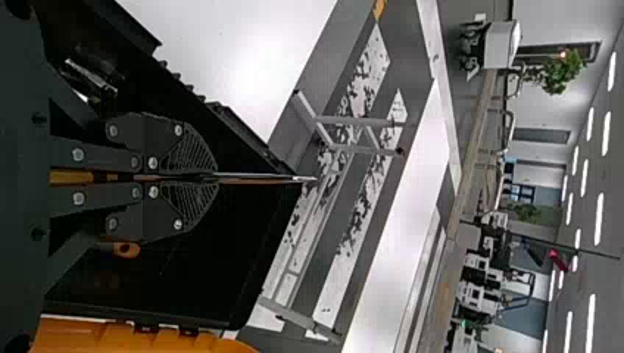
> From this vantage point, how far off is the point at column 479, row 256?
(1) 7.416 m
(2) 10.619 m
(1)
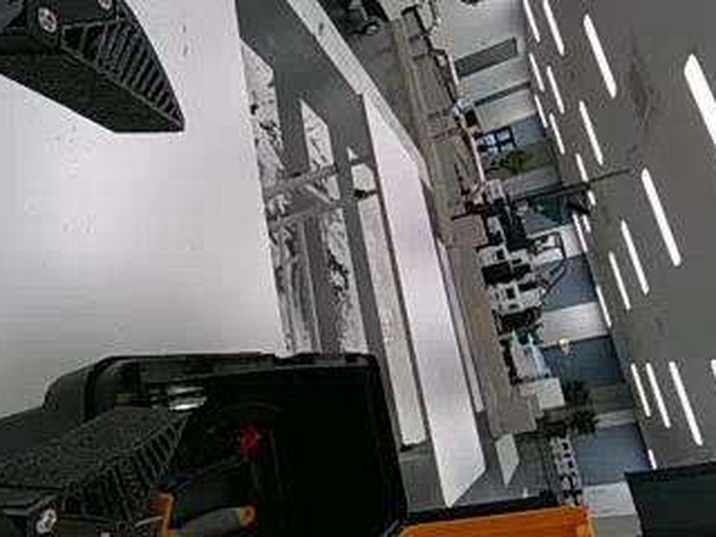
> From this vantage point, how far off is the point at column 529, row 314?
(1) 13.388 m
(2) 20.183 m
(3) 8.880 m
(3)
